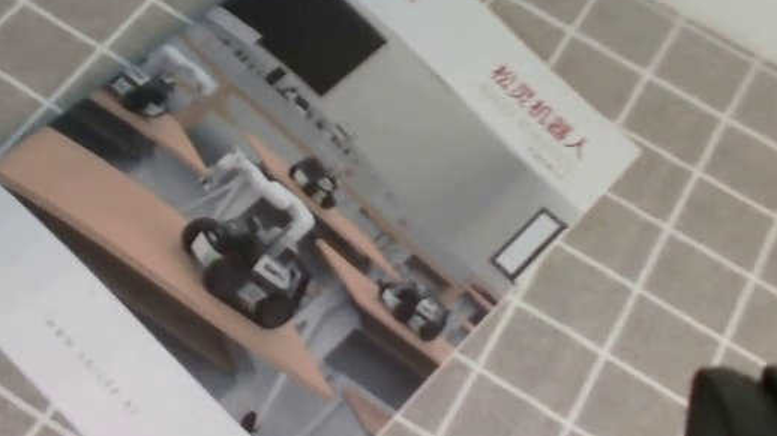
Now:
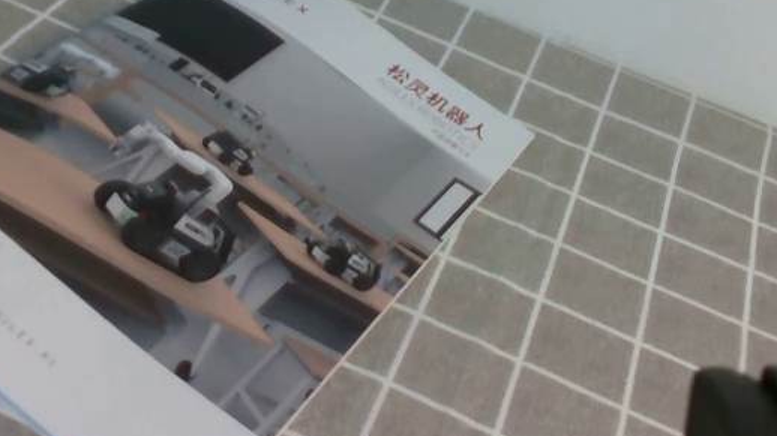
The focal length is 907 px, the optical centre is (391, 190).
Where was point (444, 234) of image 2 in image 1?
[519, 276]
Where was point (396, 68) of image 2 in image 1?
[502, 69]
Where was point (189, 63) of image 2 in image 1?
[286, 74]
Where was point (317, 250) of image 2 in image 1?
[388, 294]
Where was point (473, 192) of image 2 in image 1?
[559, 225]
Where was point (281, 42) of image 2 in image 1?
[383, 42]
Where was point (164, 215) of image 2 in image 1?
[245, 255]
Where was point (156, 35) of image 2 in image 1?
[257, 36]
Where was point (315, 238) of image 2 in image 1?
[388, 280]
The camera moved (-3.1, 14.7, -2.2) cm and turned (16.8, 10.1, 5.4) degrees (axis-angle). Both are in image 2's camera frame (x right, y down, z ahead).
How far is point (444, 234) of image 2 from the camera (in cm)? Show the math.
Same point in image 1: (519, 276)
Lens distortion: small
Without the rotation = (519, 276) rotated by (-16.8, -10.1, -5.4) degrees = (382, 552)
Disparity in y = 552 - 234 = 318 px
Pixels from centre = 552 - 190 = 362 px
Depth = (focal length · move down - pixels from centre · move ahead) / disparity = (907 · 14.7 - 362 · (-2.2)) / 318 = (13332.9 - (-796.4)) / 318 = 14129.3 / 318 = 44.4 cm
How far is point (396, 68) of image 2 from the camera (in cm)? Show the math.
Same point in image 1: (502, 69)
Lens distortion: small
Without the rotation = (502, 69) rotated by (-16.8, -10.1, -5.4) degrees = (342, 335)
Disparity in y = 335 - 68 = 267 px
Pixels from centre = 335 - 190 = 145 px
Depth = (focal length · move down - pixels from centre · move ahead) / disparity = (907 · 14.7 - 145 · (-2.2)) / 267 = (13332.9 - (-319)) / 267 = 13651.9 / 267 = 51.1 cm
